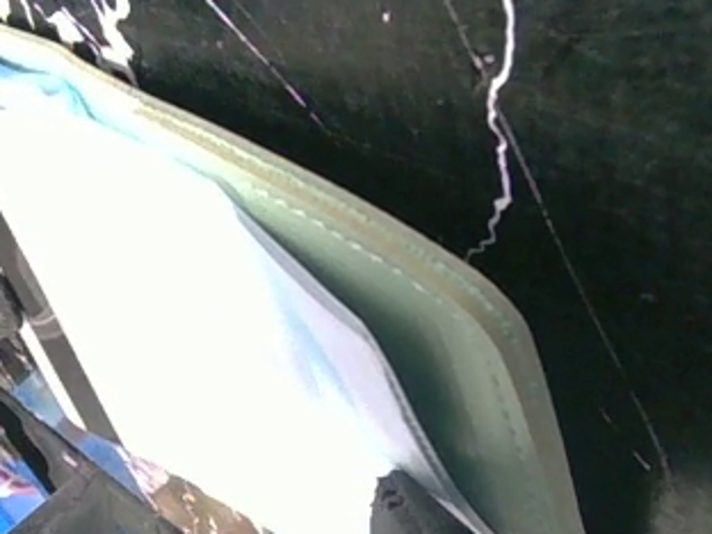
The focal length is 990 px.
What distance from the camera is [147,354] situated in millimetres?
177

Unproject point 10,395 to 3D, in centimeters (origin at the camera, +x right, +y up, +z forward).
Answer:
(-15.7, -5.8, 43.2)

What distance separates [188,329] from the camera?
15.8 cm

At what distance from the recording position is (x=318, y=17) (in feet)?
0.312

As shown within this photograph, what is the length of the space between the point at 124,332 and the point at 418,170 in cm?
9.3

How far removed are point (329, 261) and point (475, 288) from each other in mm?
21

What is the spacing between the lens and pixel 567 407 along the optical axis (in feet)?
0.358

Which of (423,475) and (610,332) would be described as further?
(423,475)

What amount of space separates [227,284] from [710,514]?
2.70 inches

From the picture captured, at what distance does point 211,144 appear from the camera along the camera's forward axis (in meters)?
0.119

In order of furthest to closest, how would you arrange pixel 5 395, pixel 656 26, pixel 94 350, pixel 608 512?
pixel 5 395
pixel 94 350
pixel 608 512
pixel 656 26

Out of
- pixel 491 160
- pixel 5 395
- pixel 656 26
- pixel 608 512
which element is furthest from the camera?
pixel 5 395

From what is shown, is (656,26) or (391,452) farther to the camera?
(391,452)

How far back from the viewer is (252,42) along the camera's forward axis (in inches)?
4.16

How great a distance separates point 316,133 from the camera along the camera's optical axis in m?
0.108

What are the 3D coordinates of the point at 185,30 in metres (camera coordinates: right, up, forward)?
(-0.019, 0.026, 0.113)

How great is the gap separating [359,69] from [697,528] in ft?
0.197

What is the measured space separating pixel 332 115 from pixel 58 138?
0.055 meters

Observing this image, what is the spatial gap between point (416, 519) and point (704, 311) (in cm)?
4.8

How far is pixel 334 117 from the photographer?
10.4cm

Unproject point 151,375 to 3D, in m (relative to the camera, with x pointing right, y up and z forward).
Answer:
(-0.038, -0.020, 0.181)

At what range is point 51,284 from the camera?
0.598ft

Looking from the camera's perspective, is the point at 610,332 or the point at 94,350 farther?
the point at 94,350
